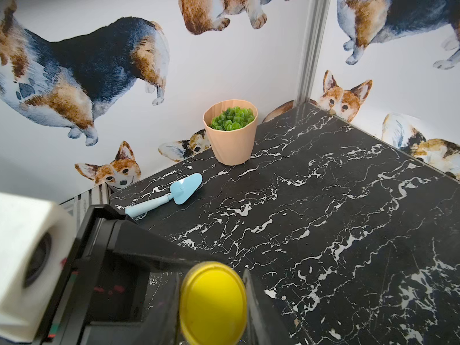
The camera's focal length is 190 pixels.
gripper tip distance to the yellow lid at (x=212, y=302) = 1 cm
